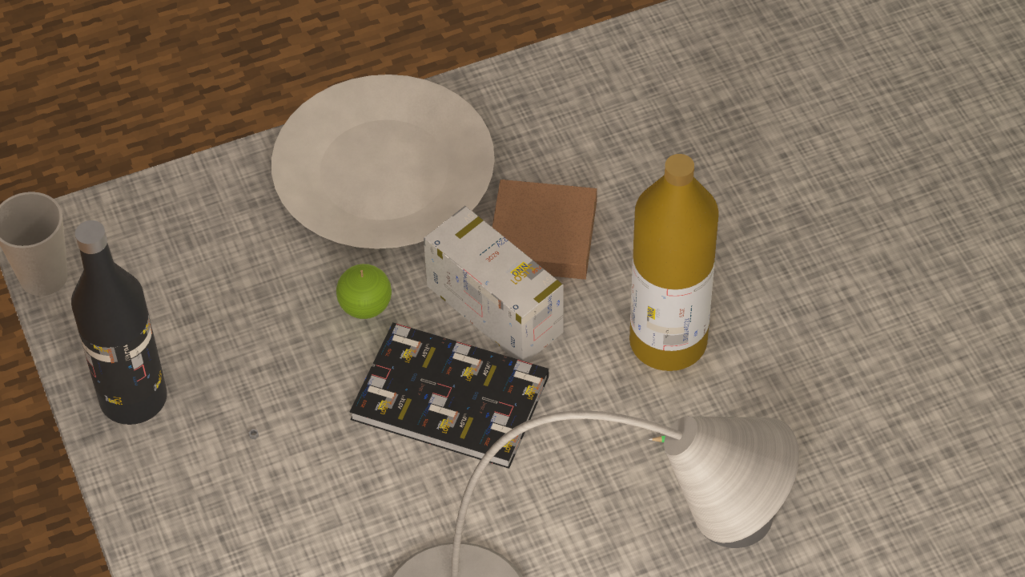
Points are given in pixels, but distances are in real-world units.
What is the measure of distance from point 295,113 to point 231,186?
120 millimetres

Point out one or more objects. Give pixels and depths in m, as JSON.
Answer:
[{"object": "box", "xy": [548, 223], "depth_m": 2.753}, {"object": "bottle", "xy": [673, 268], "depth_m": 2.509}]

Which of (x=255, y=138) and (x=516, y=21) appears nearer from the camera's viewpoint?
(x=255, y=138)

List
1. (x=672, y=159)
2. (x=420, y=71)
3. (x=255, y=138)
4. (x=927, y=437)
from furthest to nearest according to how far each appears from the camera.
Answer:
1. (x=420, y=71)
2. (x=255, y=138)
3. (x=927, y=437)
4. (x=672, y=159)

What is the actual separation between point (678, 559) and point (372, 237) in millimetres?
538

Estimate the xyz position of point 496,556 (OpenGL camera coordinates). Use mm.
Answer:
(-17, -282, -2509)

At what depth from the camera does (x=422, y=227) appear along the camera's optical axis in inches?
109.08

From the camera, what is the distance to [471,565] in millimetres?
2503

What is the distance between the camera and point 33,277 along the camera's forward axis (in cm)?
270.2

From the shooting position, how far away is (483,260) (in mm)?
2642

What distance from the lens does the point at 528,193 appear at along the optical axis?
278.0cm

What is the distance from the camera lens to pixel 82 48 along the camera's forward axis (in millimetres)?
3819

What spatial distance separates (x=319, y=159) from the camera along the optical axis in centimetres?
284.5

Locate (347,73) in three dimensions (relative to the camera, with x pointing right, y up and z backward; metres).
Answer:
(-0.262, 0.340, -3.779)

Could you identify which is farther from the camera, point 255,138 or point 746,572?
point 255,138

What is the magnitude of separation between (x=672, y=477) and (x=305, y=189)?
1.878ft

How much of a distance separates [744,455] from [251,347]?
0.74 metres

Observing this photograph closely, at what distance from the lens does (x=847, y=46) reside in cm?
294.2
